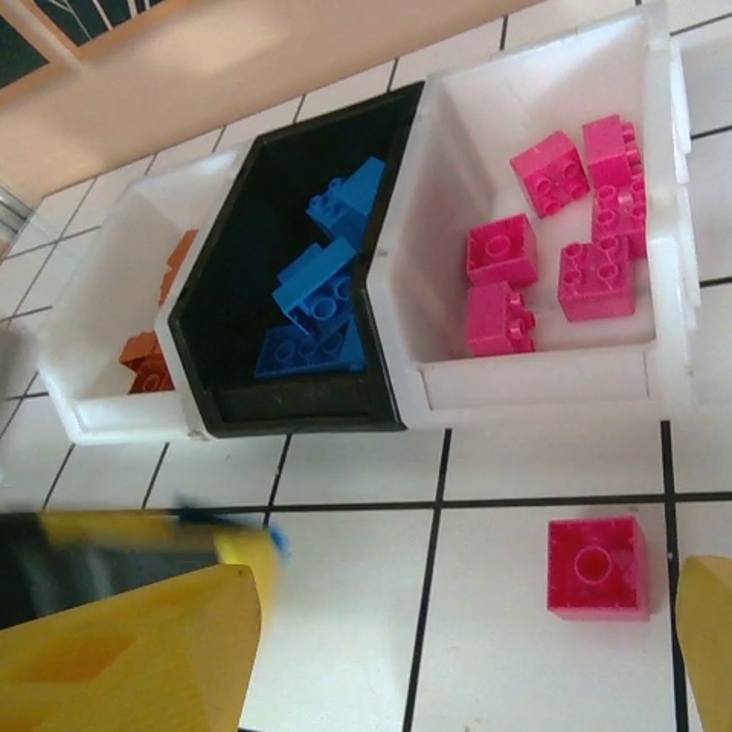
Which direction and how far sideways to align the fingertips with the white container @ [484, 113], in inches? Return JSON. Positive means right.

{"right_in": 0.6}

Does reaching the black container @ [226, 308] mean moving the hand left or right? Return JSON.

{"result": "left"}

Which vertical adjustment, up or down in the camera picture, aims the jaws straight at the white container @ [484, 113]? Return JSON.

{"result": "up"}

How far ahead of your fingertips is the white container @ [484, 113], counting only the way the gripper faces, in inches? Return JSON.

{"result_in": 10.9}

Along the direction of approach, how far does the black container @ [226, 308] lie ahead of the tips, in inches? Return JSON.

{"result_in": 9.3}

